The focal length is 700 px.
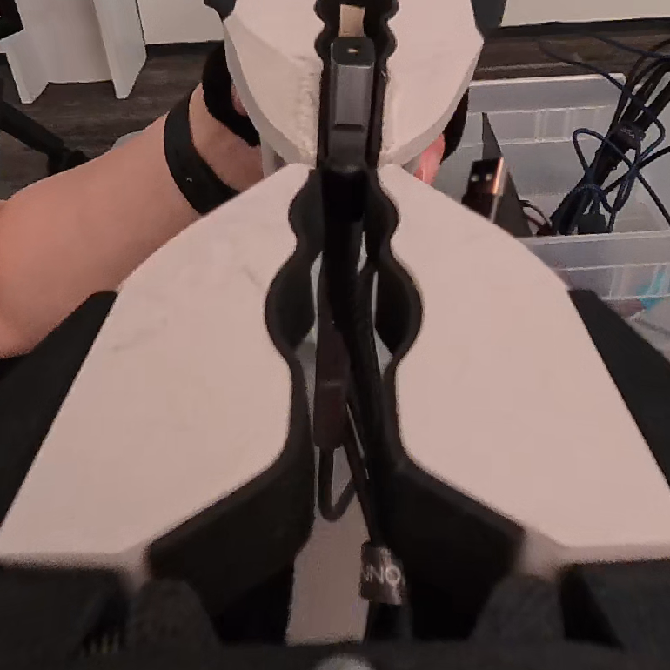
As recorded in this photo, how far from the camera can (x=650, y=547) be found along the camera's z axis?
6.8cm

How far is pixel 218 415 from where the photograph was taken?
80 millimetres

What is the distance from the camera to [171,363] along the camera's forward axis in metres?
0.086

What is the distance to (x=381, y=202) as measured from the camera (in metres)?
0.113

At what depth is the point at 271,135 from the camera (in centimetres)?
14.9

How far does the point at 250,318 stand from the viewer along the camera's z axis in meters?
0.092

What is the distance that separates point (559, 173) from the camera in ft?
1.842

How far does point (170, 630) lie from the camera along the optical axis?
0.207 ft
